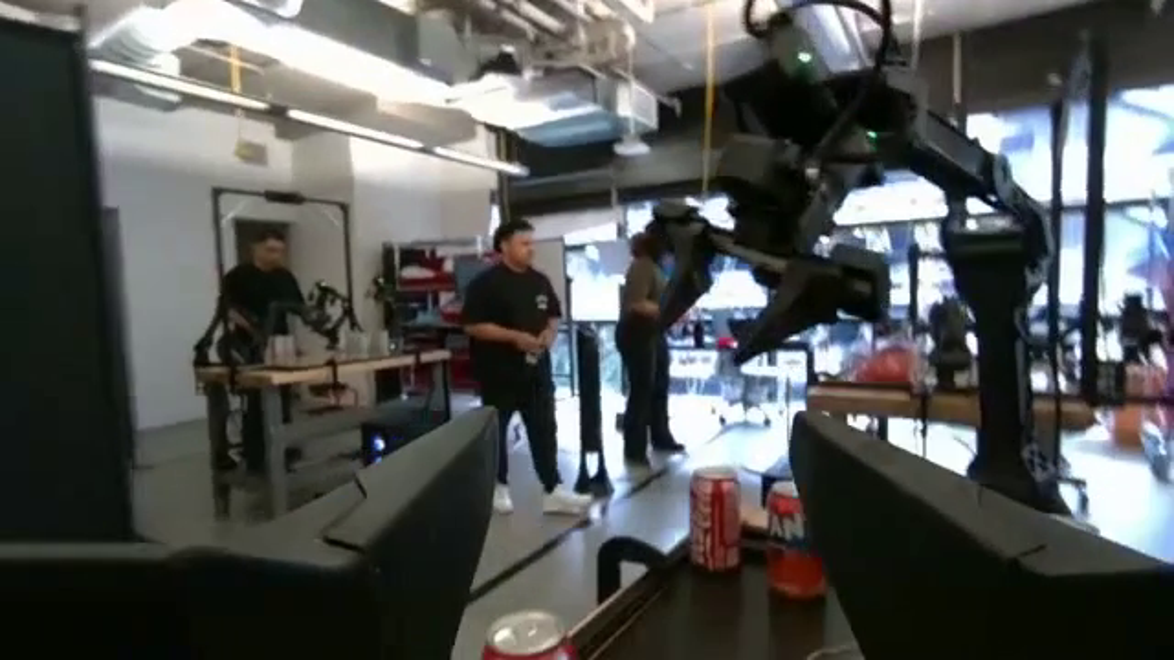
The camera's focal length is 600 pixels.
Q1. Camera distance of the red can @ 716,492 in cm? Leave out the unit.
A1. 74.5

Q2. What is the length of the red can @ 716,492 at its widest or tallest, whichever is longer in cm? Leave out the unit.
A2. 13.5

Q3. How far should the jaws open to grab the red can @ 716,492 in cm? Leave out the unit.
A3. 6.2

